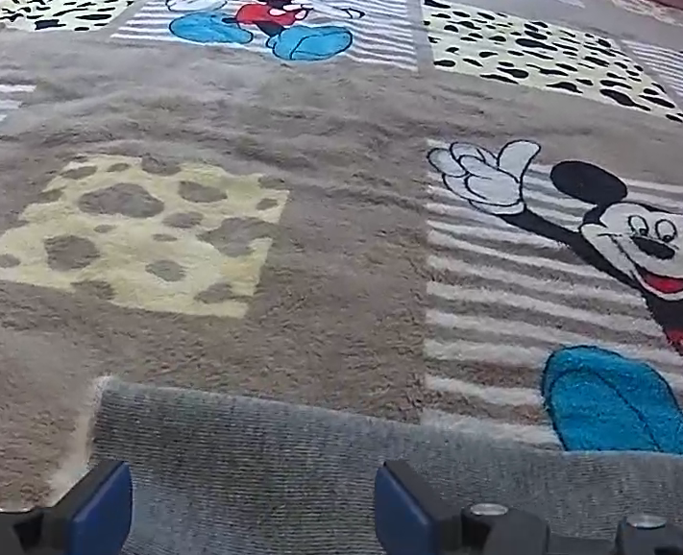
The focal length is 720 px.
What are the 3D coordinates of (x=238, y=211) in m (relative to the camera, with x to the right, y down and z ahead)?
(-0.056, -0.037, 0.392)

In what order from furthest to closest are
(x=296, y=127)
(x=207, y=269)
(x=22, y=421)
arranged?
(x=296, y=127)
(x=207, y=269)
(x=22, y=421)

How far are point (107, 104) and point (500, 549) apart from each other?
0.466m

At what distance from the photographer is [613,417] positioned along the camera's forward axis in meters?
0.295

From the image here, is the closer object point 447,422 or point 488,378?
point 447,422

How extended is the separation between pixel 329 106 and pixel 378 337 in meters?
0.261

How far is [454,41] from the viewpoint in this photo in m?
0.737

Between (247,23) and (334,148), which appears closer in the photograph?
(334,148)

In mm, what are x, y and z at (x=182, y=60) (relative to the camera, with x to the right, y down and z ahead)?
(-133, -187, 585)

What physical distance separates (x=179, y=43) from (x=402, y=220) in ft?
1.129

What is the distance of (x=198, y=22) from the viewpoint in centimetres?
68.8

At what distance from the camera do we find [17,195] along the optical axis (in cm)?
37.9

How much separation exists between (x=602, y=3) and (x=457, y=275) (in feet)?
3.048

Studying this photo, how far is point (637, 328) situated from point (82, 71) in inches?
17.81

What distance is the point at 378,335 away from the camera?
319 millimetres

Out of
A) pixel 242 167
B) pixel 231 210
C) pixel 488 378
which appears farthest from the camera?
pixel 242 167

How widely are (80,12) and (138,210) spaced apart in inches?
17.72

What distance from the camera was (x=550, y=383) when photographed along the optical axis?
1.011 ft

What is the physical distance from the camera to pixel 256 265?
0.352 m

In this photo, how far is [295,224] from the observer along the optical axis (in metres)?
0.387

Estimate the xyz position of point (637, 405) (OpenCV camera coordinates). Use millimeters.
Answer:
(136, 56, 304)

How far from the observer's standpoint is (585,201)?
473 millimetres

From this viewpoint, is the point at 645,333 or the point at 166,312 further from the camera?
the point at 645,333
